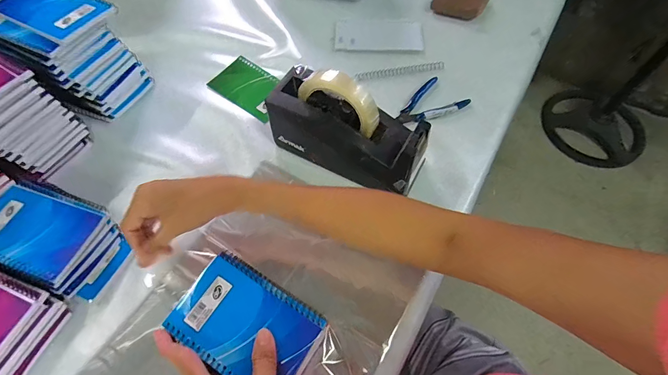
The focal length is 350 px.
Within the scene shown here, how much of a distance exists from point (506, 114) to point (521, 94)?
2.73 inches

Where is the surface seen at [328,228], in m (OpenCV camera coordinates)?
(-0.005, 0.042, 0.355)

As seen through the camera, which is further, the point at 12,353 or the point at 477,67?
the point at 477,67

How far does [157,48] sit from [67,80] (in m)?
0.181

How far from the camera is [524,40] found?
613 mm

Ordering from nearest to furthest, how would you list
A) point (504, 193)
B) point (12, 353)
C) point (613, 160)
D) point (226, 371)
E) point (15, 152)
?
1. point (226, 371)
2. point (12, 353)
3. point (15, 152)
4. point (504, 193)
5. point (613, 160)

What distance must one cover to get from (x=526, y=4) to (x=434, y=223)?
0.554 metres

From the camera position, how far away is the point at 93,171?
47.5 centimetres

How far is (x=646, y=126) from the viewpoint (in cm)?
159.8

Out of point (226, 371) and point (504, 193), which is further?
point (504, 193)

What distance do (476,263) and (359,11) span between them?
52.7 cm

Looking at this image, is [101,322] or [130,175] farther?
[130,175]

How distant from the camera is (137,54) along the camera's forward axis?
59.0cm

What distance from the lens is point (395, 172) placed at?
0.412 meters

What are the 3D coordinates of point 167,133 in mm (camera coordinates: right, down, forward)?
(-247, -79, 515)

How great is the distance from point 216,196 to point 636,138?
1.966 m

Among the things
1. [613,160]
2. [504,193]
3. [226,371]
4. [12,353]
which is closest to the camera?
[226,371]

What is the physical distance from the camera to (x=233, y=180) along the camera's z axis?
0.347 metres

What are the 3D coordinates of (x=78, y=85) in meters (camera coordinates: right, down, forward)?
(-0.341, -0.136, 0.465)

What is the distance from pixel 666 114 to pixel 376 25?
68.77 inches

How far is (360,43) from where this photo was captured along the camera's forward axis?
2.013 feet

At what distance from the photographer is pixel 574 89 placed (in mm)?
1787

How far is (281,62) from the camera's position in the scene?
579 millimetres
